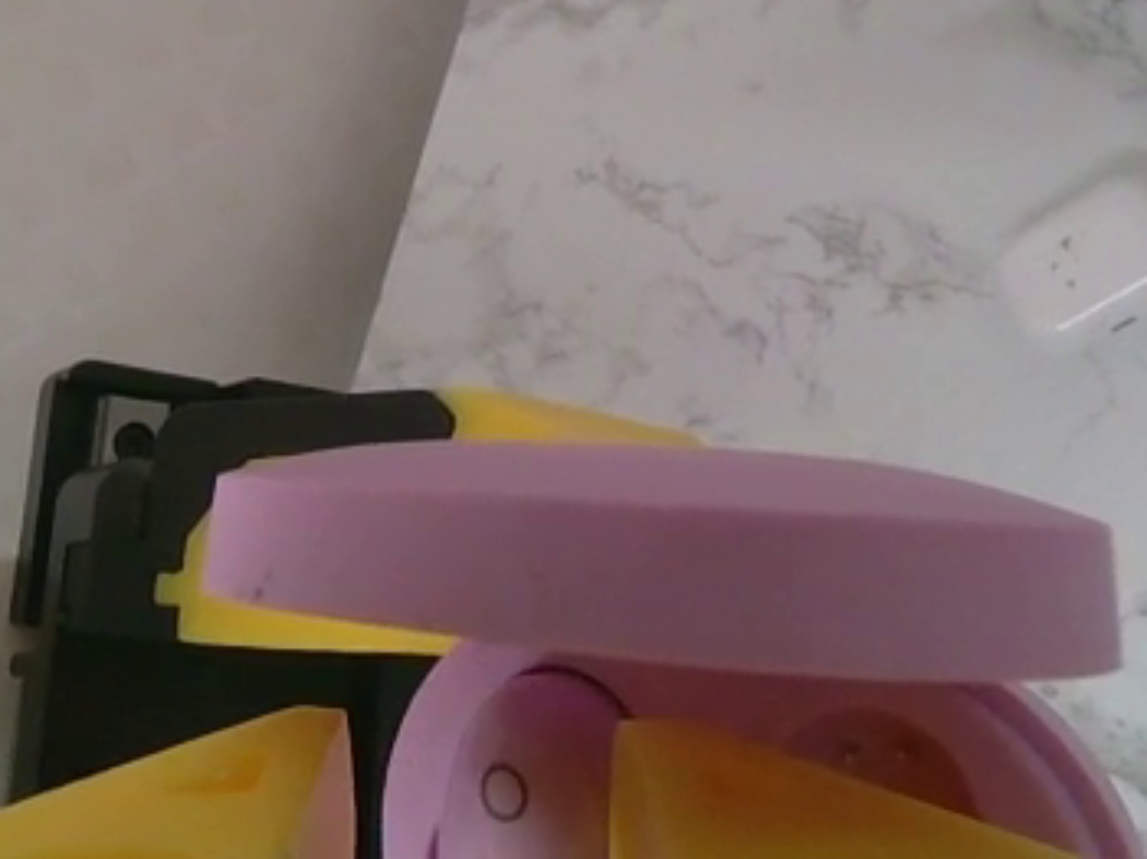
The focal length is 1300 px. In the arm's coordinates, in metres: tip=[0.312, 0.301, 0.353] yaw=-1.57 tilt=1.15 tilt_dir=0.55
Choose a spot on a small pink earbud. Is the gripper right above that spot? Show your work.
Small pink earbud: pixel (525, 811)
Where the gripper would land: (537, 773)
Gap right in the picture ≈ -0.002 m
Gap up in the picture ≈ -0.002 m
Picture right, in the arm's axes = (cos(yaw), sin(yaw)) = (cos(-1.57), sin(-1.57)) = (0.001, -1.000)
Picture up, in the arm's axes = (-sin(yaw), cos(yaw)) = (1.000, 0.001)
Move = gap right * picture right + gap up * picture up = -0.002 * (0.001, -1.000) + (-0.002) * (1.000, 0.001) = (-0.002, 0.002) m
Target = tip + move = (0.312, 0.301) + (-0.002, 0.002) = (0.310, 0.303) m
Length of the move = sqrt((-0.002)^2 + 0.002^2) = 0.003 m
Lined up (within 0.02 m)? 0.003 < 0.02, so yes
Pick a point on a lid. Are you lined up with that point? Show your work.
Lid: pixel (735, 562)
Where the gripper would land: (537, 773)
Gap right in the picture ≈ 0.036 m
Gap up in the picture ≈ 0.007 m
Picture right, in the arm's axes = (cos(yaw), sin(yaw)) = (cos(-1.57), sin(-1.57)) = (0.001, -1.000)
Picture up, in the arm's axes = (-sin(yaw), cos(yaw)) = (1.000, 0.001)
Move = gap right * picture right + gap up * picture up = 0.036 * (0.001, -1.000) + 0.007 * (1.000, 0.001) = (0.007, -0.036) m
Target = tip + move = (0.312, 0.301) + (0.007, -0.036) = (0.319, 0.265) m
Length of the move = sqrt(0.007^2 + (-0.036)^2) = 0.037 m
Lined up (within 0.02 m)? 0.037 >= 0.02, so no
